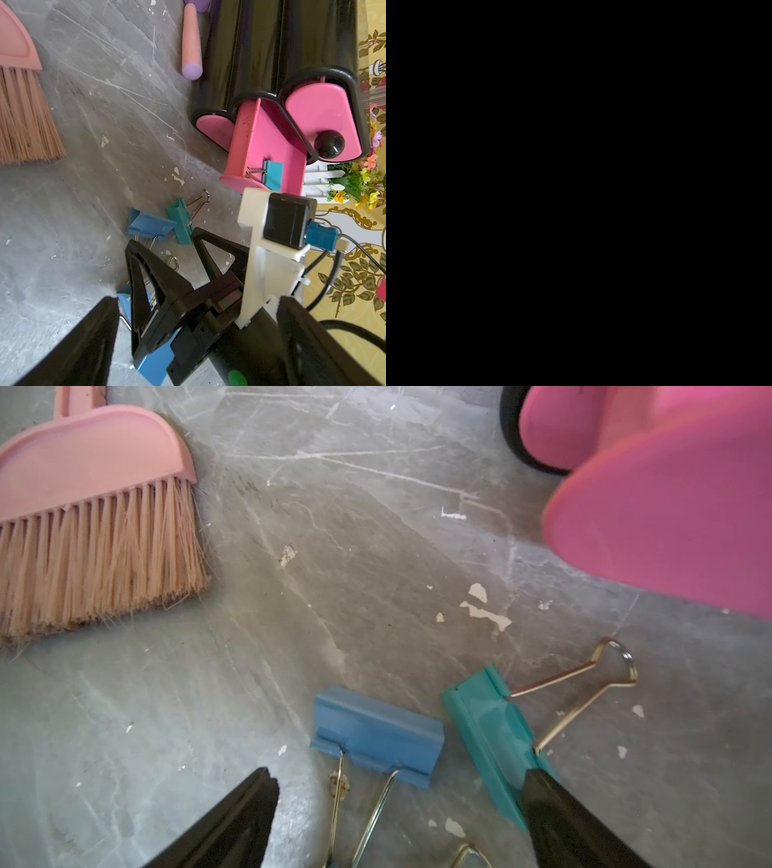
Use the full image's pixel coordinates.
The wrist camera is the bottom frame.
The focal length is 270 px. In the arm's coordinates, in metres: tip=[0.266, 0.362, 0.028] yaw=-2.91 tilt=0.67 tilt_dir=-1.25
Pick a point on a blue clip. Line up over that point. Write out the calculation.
Blue clip: pixel (376, 750)
Going straight down, the gripper lands at: (398, 770)
Offset right in the image ≈ -0.009 m
Offset up in the image ≈ 0.008 m
Image right, in the arm's axes = (cos(yaw), sin(yaw)) = (cos(-2.91), sin(-2.91)) = (-0.973, -0.230)
Image up, in the arm's axes = (-sin(yaw), cos(yaw)) = (0.230, -0.973)
Move = offset right · image right + offset up · image up = -0.009 · (-0.973, -0.230) + 0.008 · (0.230, -0.973) = (0.011, -0.006) m
Goal = tip + move = (0.266, 0.362) + (0.011, -0.006) = (0.277, 0.356) m
Distance to move = √(0.011² + (-0.006)²) = 0.013 m
Lined up before the move (within 0.02 m)? 0.013 < 0.02, so yes
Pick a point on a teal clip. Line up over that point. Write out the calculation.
Teal clip: pixel (493, 728)
Going straight down, the gripper lands at: (398, 770)
Offset right in the image ≈ 0.037 m
Offset up in the image ≈ 0.017 m
Image right, in the arm's axes = (cos(yaw), sin(yaw)) = (cos(-2.91), sin(-2.91)) = (-0.973, -0.230)
Image up, in the arm's axes = (-sin(yaw), cos(yaw)) = (0.230, -0.973)
Move = offset right · image right + offset up · image up = 0.037 · (-0.973, -0.230) + 0.017 · (0.230, -0.973) = (-0.032, -0.025) m
Goal = tip + move = (0.266, 0.362) + (-0.032, -0.025) = (0.234, 0.337) m
Distance to move = √((-0.032)² + (-0.025)²) = 0.041 m
Lined up before the move (within 0.02 m)? 0.041 ≥ 0.02, so no
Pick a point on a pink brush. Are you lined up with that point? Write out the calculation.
Pink brush: pixel (91, 523)
Going straight down, the gripper lands at: (398, 770)
Offset right in the image ≈ -0.155 m
Offset up in the image ≈ 0.104 m
Image right, in the arm's axes = (cos(yaw), sin(yaw)) = (cos(-2.91), sin(-2.91)) = (-0.973, -0.230)
Image up, in the arm's axes = (-sin(yaw), cos(yaw)) = (0.230, -0.973)
Move = offset right · image right + offset up · image up = -0.155 · (-0.973, -0.230) + 0.104 · (0.230, -0.973) = (0.175, -0.066) m
Goal = tip + move = (0.266, 0.362) + (0.175, -0.066) = (0.441, 0.296) m
Distance to move = √(0.175² + (-0.066)²) = 0.187 m
Lined up (within 0.02 m)? 0.187 ≥ 0.02, so no
